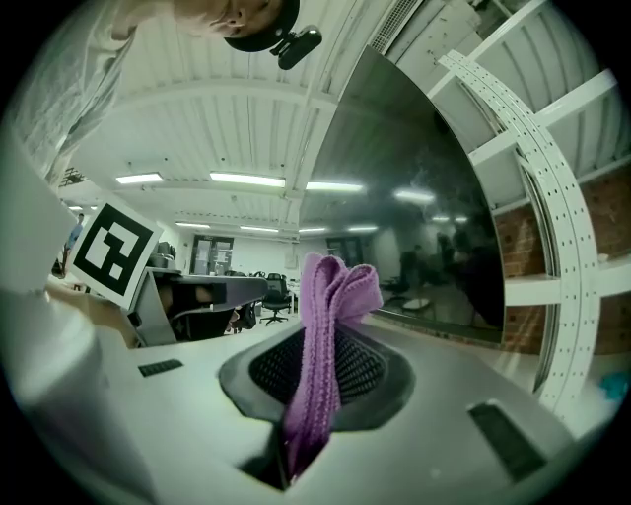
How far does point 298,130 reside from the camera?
1.406 m

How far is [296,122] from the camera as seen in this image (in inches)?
50.87

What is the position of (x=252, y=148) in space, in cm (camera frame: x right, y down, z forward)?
(-89.4, -135.9, 165.0)

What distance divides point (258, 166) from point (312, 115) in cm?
120.7

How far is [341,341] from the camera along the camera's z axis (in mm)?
83

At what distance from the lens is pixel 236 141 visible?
1.489 m

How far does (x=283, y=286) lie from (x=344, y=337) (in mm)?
3771

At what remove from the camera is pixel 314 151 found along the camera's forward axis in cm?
176.0

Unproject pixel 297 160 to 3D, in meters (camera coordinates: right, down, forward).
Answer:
(-0.332, -1.300, 1.933)

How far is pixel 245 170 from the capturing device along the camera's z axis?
2.106 metres

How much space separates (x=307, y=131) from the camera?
4.661 feet

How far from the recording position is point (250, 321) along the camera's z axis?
5.922ft

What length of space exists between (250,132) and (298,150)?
631 millimetres
